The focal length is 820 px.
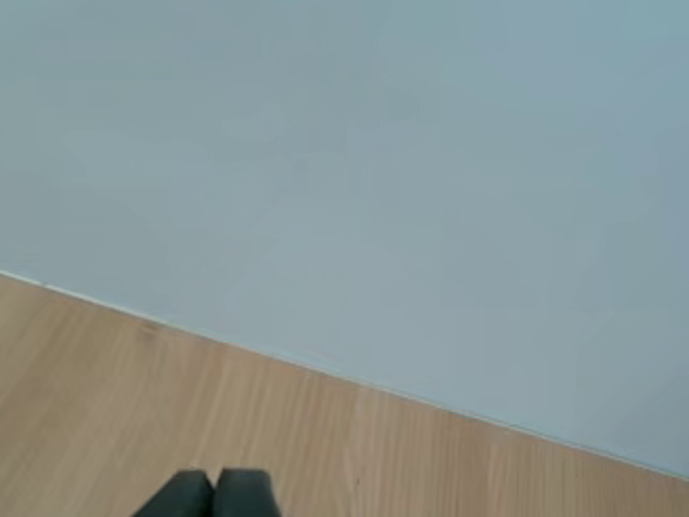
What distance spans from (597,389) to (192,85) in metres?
0.277

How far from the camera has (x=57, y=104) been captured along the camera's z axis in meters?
0.408

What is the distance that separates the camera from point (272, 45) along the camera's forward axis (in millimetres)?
370

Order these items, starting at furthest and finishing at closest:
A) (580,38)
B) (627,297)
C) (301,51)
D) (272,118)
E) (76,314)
(76,314)
(627,297)
(272,118)
(301,51)
(580,38)

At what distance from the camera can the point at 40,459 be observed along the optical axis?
0.397 metres

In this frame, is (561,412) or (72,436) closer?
(72,436)

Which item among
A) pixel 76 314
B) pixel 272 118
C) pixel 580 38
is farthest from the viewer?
pixel 76 314

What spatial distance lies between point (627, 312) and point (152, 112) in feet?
0.863

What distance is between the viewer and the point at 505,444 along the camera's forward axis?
1.580 ft

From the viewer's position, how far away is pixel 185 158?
0.415 meters

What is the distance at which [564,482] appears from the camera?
46.9cm

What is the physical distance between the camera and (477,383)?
47.5cm

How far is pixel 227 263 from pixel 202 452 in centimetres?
10.4

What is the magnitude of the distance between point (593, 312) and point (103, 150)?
0.884 feet

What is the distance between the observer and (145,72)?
1.277 feet

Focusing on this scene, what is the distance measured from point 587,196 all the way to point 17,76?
0.285m

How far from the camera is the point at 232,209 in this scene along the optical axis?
1.410ft

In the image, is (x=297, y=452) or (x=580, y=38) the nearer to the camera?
(x=580, y=38)

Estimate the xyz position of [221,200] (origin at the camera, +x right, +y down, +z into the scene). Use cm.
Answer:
(-6.5, -3.0, 42.8)

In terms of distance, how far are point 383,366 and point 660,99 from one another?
8.37 inches

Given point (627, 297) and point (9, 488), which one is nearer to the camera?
point (9, 488)

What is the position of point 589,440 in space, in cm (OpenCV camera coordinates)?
(14.6, 10.9, 48.9)

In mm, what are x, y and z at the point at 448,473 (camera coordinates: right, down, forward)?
(58, 120, 454)
